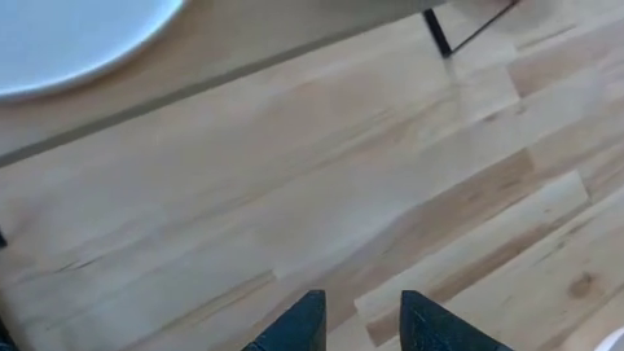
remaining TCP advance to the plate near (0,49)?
74 millimetres
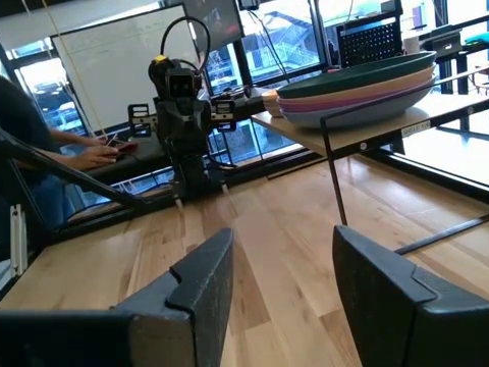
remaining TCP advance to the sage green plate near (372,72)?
255 millimetres
